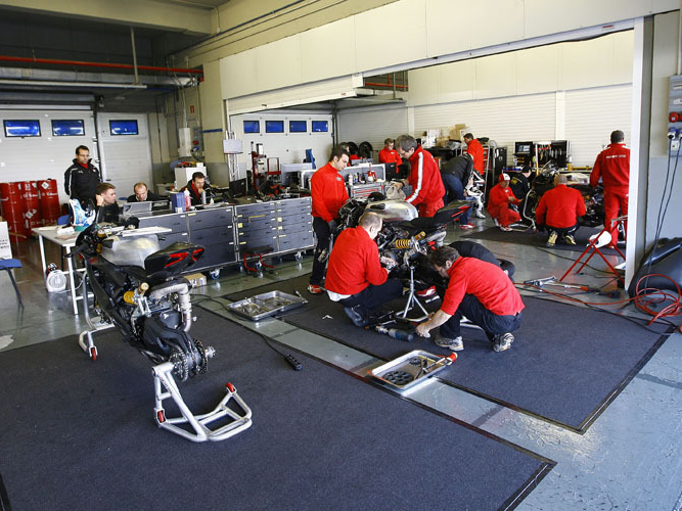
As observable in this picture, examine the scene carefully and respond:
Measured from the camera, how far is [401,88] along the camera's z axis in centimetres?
1247

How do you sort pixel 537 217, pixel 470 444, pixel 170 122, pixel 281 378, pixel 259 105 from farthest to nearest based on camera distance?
1. pixel 170 122
2. pixel 259 105
3. pixel 537 217
4. pixel 281 378
5. pixel 470 444

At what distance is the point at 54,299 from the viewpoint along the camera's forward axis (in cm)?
591

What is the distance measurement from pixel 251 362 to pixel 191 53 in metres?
9.73

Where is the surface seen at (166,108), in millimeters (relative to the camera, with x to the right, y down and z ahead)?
(-4335, -3636, 12741)

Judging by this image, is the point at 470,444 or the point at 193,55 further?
the point at 193,55

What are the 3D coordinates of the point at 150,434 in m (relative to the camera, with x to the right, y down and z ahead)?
(-1.14, 1.07, 3.07)

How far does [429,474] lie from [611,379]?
167 centimetres

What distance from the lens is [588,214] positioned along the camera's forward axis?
27.5 ft

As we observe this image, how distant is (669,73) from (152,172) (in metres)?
11.4

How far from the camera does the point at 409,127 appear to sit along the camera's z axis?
12.9 m

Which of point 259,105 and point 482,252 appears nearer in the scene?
point 482,252

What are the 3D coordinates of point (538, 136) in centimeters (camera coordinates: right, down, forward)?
(407, -246, 1074)

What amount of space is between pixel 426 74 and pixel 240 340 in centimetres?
962

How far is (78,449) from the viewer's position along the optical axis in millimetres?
2942

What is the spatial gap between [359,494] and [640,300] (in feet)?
12.0

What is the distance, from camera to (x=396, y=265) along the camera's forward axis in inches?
189

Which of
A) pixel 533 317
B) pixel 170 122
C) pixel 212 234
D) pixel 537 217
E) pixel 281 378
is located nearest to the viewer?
pixel 281 378

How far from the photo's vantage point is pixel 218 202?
22.4 feet

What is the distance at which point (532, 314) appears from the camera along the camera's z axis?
4.79m

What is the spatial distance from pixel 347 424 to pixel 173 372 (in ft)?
3.61

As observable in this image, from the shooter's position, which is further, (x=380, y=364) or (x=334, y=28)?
(x=334, y=28)

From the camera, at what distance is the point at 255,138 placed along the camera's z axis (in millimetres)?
12451
